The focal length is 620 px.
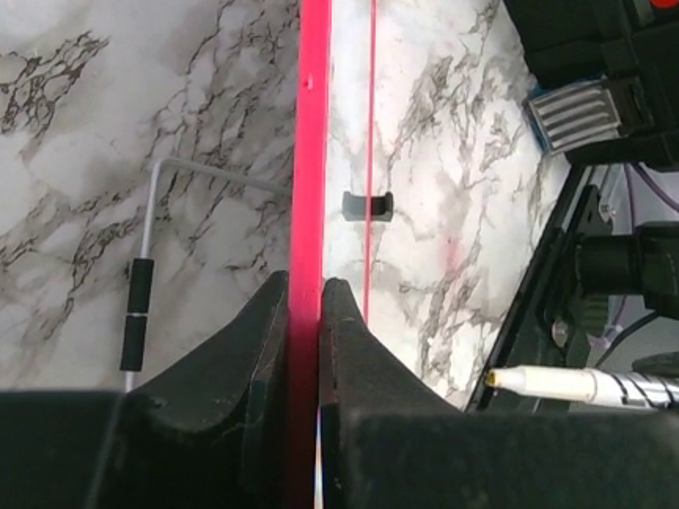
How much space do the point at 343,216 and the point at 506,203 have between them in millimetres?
218

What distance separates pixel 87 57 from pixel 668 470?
1.002ft

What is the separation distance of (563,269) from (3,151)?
0.523 m

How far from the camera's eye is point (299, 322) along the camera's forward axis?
0.385 feet

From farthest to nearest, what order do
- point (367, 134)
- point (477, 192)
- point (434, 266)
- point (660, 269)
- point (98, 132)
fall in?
point (660, 269) → point (477, 192) → point (434, 266) → point (367, 134) → point (98, 132)

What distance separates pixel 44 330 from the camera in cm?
27.2

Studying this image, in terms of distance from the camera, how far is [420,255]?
470 mm

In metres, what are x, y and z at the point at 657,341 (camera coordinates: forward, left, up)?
(0.801, -0.409, -0.111)

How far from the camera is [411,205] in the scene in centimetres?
46.4

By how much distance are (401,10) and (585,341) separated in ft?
1.335

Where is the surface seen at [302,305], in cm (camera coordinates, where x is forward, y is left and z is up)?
(11.7, 0.7, -1.0)

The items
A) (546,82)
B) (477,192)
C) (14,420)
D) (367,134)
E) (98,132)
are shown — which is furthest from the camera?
(546,82)

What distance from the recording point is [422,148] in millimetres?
476

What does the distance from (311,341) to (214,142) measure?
0.243m

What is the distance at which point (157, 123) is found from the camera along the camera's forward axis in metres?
0.313

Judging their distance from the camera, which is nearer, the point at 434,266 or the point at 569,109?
the point at 434,266

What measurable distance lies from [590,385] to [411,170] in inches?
12.09

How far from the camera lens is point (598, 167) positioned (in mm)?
706

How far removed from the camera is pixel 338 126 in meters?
0.407

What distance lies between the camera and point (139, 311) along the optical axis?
29.4 cm

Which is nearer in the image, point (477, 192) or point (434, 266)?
point (434, 266)

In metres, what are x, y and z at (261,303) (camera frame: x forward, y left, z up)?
(0.124, 0.016, -0.010)

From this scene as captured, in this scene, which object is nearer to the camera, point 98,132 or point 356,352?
point 356,352
